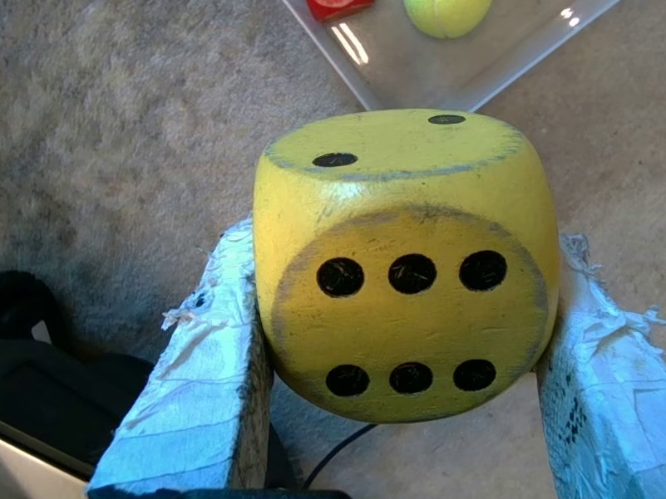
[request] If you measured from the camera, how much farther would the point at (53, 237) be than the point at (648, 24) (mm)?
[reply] 84
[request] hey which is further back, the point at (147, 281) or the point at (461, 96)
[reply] point at (147, 281)
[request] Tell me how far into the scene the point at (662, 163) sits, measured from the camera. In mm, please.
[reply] 460
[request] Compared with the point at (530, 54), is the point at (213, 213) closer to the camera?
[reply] no
